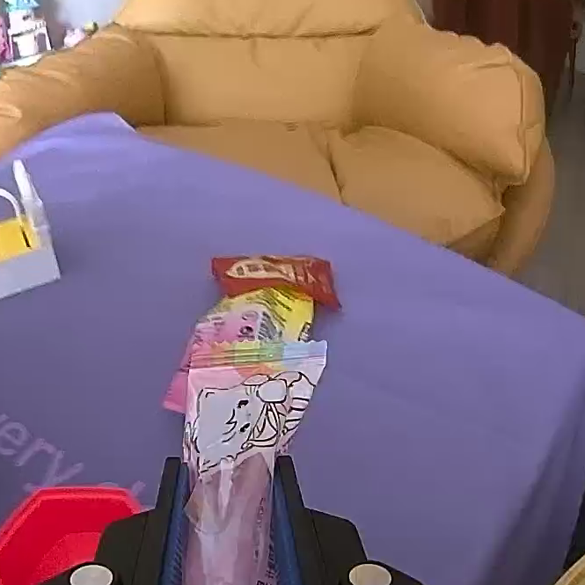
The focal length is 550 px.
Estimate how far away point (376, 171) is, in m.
0.566
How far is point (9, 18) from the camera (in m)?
1.860
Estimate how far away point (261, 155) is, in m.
0.661
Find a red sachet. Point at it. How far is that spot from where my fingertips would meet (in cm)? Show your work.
Where the fingertips would meet: at (229, 491), depth ≈ 12.9 cm
Red sachet: at (241, 274), depth ≈ 31.3 cm
Ahead = object depth - fingertip depth = 31.3 - 12.9 = 18.4 cm
Right of the fingertips ≈ 0.8 cm
Down from the fingertips ≈ -7.5 cm
Total distance = √(ahead² + right² + down²) = √(18.4² + 0.8² + (-7.5)²) = 19.9 cm
